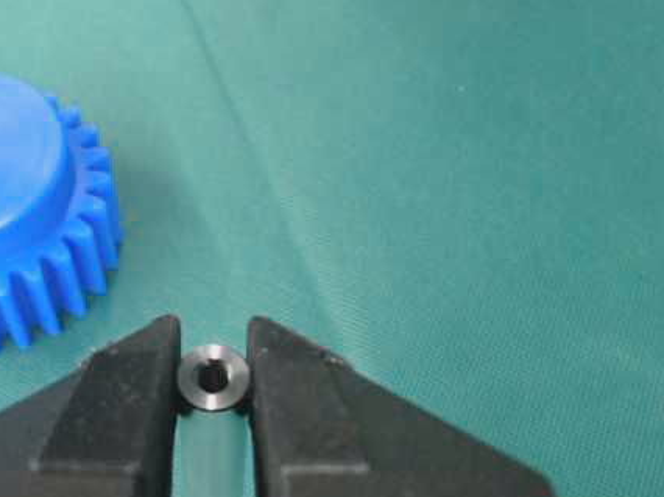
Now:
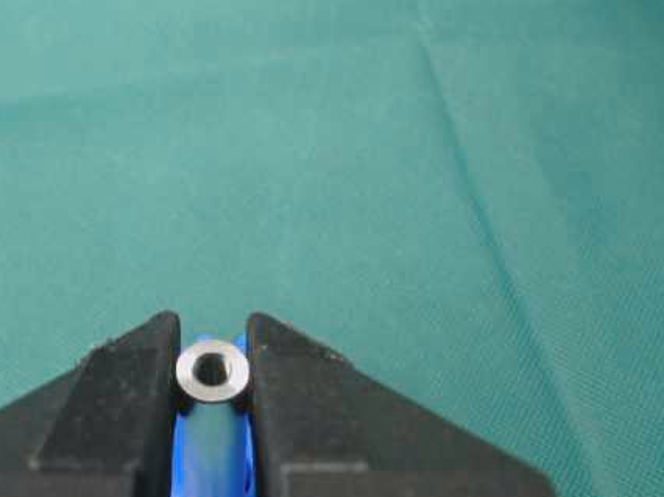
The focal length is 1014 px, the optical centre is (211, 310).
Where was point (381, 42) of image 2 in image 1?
out of view
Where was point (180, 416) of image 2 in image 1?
moved
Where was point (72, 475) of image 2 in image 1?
on the gripper
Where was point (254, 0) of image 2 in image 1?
out of view
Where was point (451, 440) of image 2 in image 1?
on the gripper
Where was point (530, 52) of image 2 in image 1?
out of view
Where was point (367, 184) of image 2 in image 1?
out of view
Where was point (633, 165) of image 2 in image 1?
out of view
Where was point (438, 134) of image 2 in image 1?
out of view
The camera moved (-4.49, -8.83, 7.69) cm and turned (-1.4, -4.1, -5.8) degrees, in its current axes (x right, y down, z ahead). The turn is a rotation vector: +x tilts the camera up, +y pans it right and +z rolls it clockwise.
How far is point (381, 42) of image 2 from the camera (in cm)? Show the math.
Same point in image 1: out of view, so can't triangulate
Estimated depth ~ 31.6 cm
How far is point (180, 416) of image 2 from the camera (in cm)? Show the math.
Same point in image 1: it moved, so can't triangulate
Estimated depth ~ 14.6 cm
